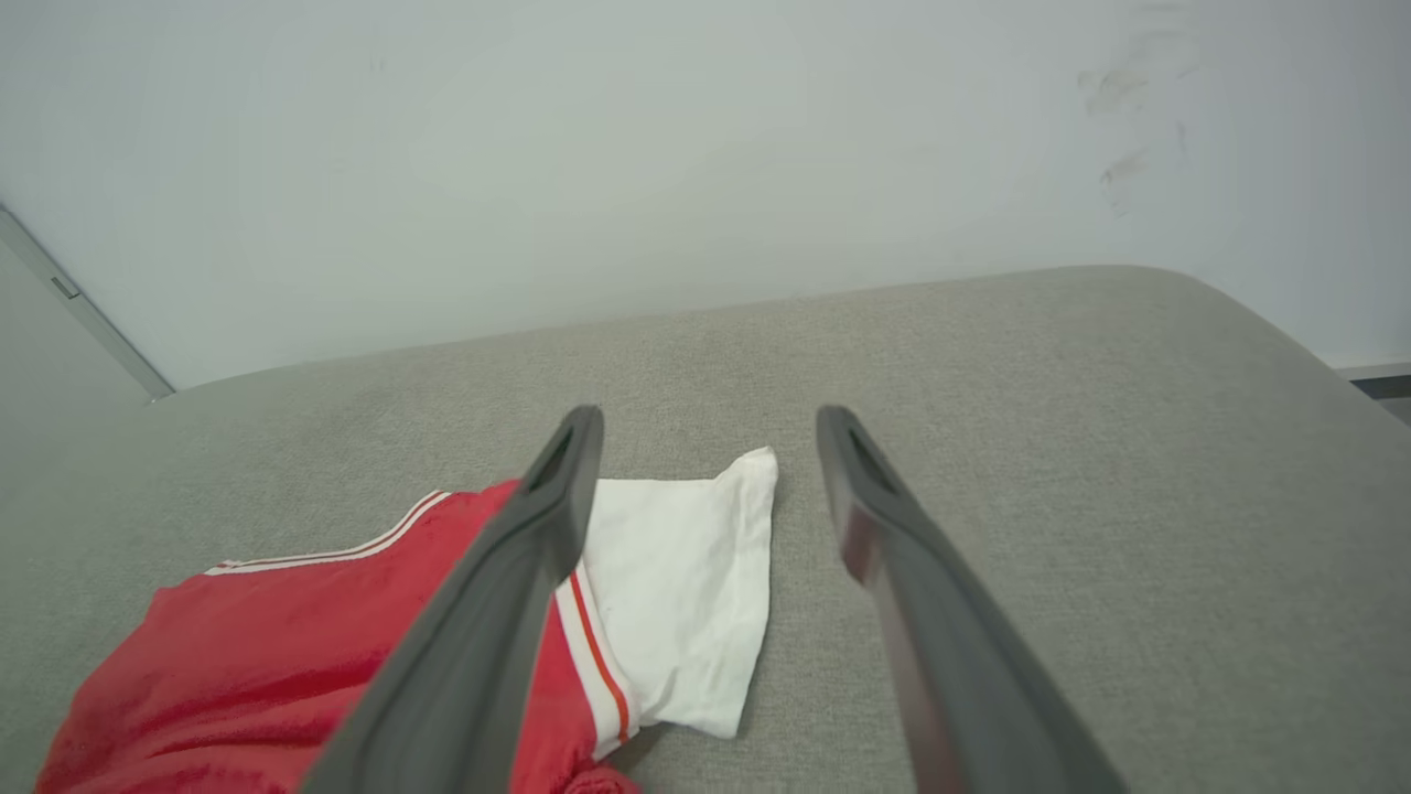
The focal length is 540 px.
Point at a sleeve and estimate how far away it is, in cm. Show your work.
Location: (678, 585)
Opposite edges: (588, 584), (770, 597)
Size in pixels = √((770 - 588)² + (597 - 584)²) = 182 px
Real size ≈ 8.9 cm
Depth = focal length · real size / size in pixels = 540 · 8.9 / 182 = 26.4 cm
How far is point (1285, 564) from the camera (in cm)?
22.4
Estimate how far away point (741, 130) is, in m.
0.564
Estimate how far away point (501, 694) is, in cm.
6.3
